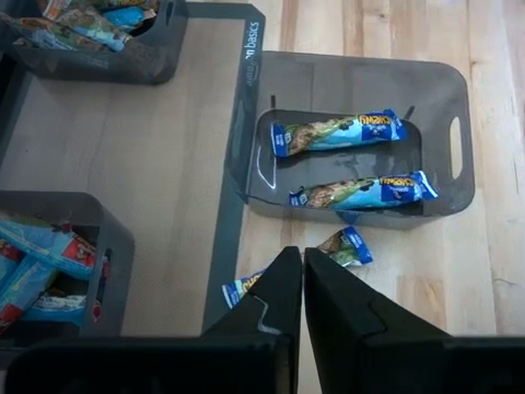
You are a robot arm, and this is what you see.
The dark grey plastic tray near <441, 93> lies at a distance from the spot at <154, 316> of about 33.4 cm.
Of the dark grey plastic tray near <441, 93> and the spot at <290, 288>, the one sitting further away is the dark grey plastic tray near <441, 93>.
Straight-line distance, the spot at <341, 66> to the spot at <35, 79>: 35.5 cm.
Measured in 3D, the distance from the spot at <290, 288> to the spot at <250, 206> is 26.2 cm.
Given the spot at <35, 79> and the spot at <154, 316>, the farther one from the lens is the spot at <35, 79>.
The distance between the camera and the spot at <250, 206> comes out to 33.8 cm.
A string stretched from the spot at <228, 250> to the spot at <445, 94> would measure 24.6 cm.
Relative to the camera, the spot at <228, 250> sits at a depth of 34.2 cm.
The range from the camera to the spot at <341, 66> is 34.1 cm.
